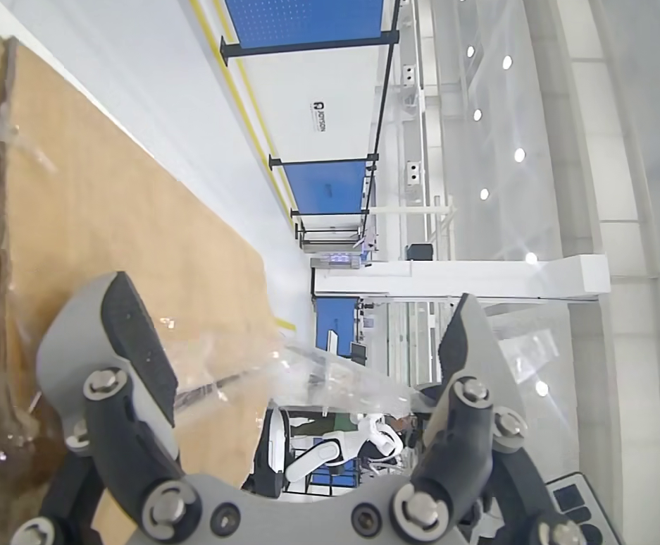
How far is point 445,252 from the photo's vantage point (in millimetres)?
7672

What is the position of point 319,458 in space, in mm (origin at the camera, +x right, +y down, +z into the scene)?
(-84, 1573, 2776)

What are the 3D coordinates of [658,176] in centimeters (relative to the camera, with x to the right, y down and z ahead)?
(504.6, -147.2, 526.7)

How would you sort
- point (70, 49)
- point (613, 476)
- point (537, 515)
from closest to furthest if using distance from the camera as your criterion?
point (537, 515) < point (70, 49) < point (613, 476)

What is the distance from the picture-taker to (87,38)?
40.28 inches

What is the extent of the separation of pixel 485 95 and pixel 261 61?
23.693 feet

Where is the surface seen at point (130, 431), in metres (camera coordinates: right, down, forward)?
(-0.042, 0.034, 0.065)

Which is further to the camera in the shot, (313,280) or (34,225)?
(313,280)

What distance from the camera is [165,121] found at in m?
1.52

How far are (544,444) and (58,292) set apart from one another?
7542mm

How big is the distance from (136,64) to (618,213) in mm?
7226

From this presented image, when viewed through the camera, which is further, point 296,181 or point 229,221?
point 296,181

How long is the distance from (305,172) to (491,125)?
5.93m

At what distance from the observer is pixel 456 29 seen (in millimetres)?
7810

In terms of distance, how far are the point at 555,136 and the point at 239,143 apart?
685.2 centimetres

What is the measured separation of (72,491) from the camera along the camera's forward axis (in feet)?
0.21

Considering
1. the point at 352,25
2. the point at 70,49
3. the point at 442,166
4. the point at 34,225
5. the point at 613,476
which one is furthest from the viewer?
the point at 442,166

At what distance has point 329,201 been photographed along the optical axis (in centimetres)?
439.4

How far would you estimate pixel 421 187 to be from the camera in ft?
24.40

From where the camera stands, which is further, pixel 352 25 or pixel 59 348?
pixel 352 25

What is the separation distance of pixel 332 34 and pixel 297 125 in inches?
36.37

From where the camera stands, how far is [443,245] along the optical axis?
25.360 ft

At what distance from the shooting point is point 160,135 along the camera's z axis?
4.897 feet
